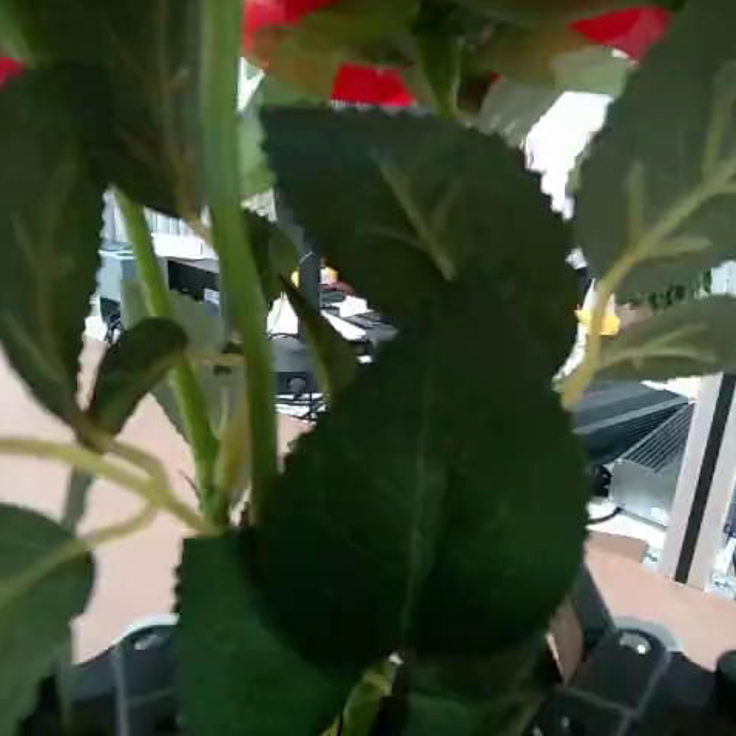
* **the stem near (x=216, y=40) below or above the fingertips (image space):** above
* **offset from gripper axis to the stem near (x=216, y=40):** left: 19 millimetres, then up: 102 millimetres
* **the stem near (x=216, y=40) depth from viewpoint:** 74 millimetres
